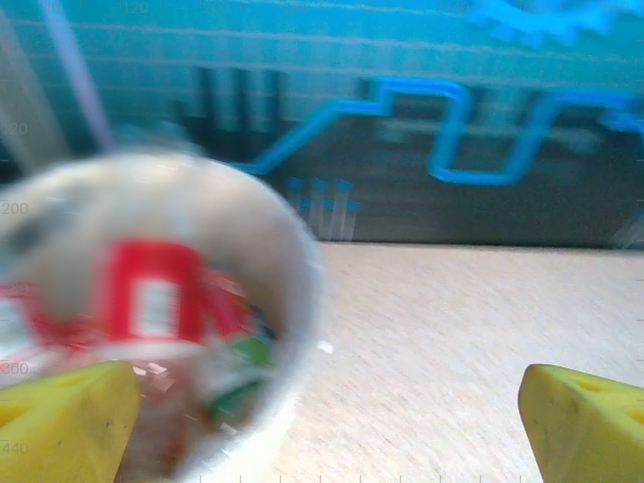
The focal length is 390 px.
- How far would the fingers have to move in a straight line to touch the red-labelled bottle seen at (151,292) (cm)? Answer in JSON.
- {"value_cm": 17.9}
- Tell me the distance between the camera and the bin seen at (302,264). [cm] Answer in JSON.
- {"value_cm": 28.7}
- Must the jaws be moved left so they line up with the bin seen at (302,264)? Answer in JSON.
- {"value": true}
